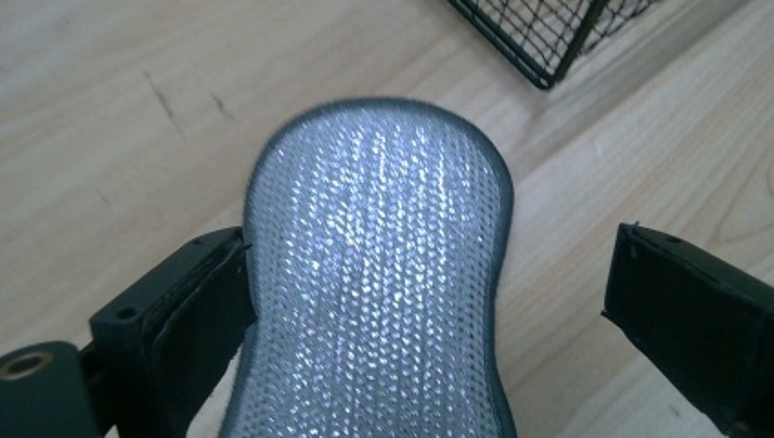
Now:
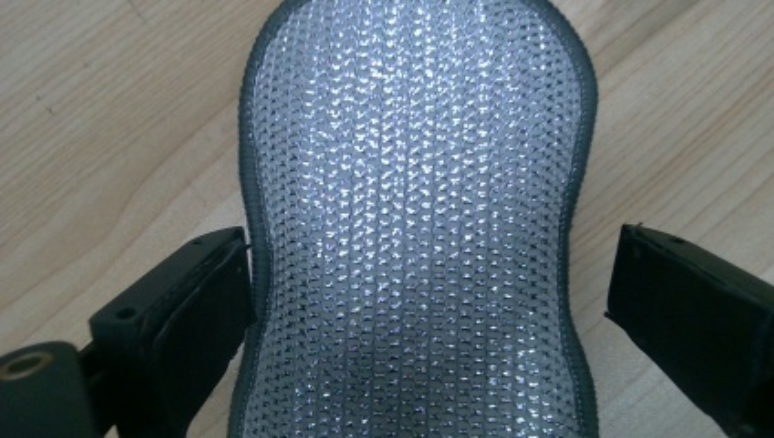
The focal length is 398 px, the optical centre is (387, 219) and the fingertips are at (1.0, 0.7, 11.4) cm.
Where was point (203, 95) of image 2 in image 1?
[219, 190]
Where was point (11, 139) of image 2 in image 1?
[74, 222]
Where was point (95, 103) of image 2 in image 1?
[139, 194]
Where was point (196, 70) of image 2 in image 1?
[216, 171]
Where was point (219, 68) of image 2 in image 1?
[233, 170]
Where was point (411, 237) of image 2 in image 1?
[366, 301]
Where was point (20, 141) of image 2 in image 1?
[80, 223]
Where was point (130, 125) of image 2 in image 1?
[163, 211]
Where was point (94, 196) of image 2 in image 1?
[127, 266]
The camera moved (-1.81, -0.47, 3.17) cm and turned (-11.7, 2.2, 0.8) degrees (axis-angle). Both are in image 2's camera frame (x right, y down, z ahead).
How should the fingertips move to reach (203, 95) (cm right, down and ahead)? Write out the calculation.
Match in image 1: (219, 190)
Lens distortion: small, but the point shifts too little to triangulate reliably
Depth by eye: about 12.7 cm
Right of the camera = (x - centre x) * depth / focal length = (203 - 387) * 12.7 / 398 = -5.9 cm
Down from the camera = (y - centre y) * depth / focal length = (95 - 219) * 12.7 / 398 = -4.0 cm
From the fingertips = (right, down, depth) - fingertips = (-5.9, -4.0, 12.7) - (1.0, 0.7, 11.4) = (-6.9, -4.7, 1.3) cm
Between the fingers? no
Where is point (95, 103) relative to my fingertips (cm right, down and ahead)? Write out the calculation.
Match in image 1: (139, 194)
Lens distortion: small, but the point shifts too little to triangulate reliably
Depth by eye: about 12.9 cm
Right of the camera = (x - centre x) * depth / focal length = (95 - 387) * 12.9 / 398 = -9.5 cm
Down from the camera = (y - centre y) * depth / focal length = (103 - 219) * 12.9 / 398 = -3.8 cm
From the fingertips = (right, down, depth) - fingertips = (-9.5, -3.8, 12.9) - (1.0, 0.7, 11.4) = (-10.5, -4.5, 1.5) cm
Between the fingers? no
